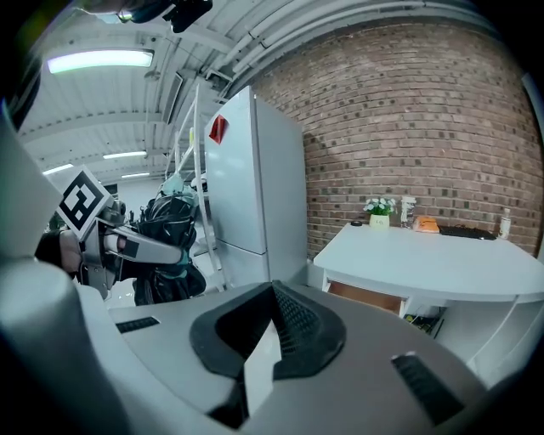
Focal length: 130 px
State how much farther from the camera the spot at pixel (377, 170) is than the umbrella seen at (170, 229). 49.1 cm behind.
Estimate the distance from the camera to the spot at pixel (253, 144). The camera is 51.1 cm from the spot at pixel (253, 144).
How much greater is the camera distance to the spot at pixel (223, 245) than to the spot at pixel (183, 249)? by 68.1 cm
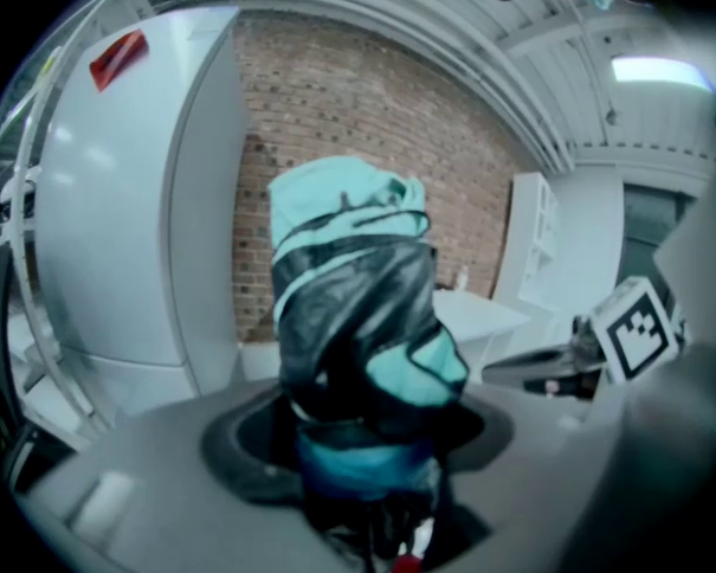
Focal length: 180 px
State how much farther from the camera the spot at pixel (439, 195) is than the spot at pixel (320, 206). 96.1 cm behind.
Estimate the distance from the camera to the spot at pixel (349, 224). The camera is 7.0 cm from the spot at pixel (349, 224).
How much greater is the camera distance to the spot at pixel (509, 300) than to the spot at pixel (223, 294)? by 71.8 cm
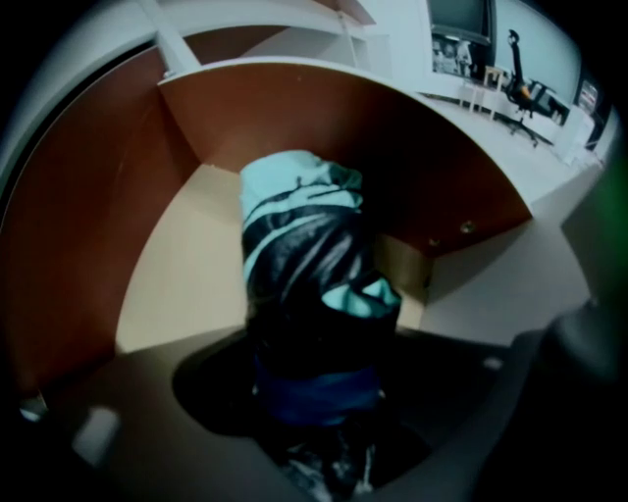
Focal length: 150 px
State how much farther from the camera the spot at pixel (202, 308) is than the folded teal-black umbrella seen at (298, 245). 2.6 cm behind.
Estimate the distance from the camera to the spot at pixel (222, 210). The camera is 11.2 cm from the spot at pixel (222, 210).
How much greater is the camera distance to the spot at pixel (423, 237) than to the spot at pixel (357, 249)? by 3.9 cm
